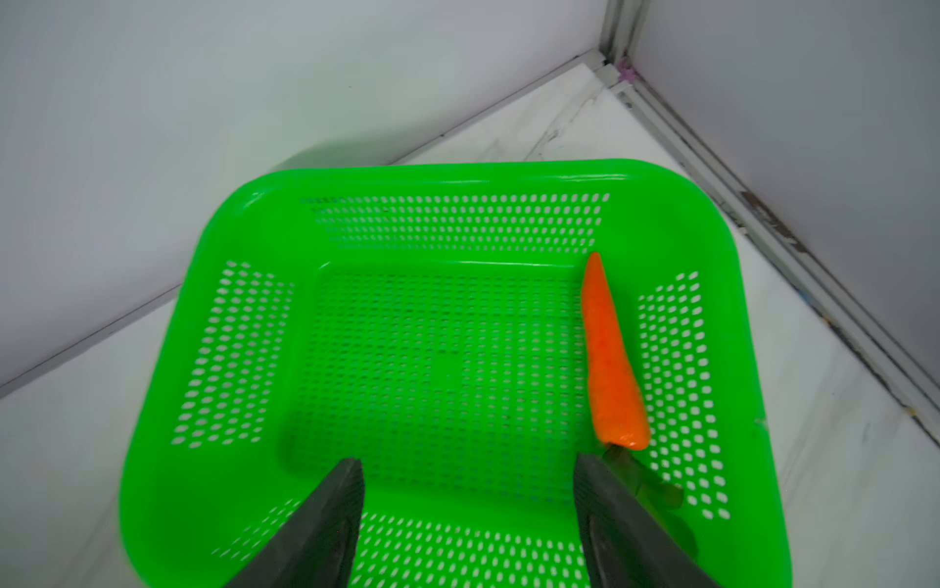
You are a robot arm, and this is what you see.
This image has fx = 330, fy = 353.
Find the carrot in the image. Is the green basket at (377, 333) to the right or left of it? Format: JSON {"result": "left"}
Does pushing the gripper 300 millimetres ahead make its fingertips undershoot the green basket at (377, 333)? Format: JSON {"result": false}
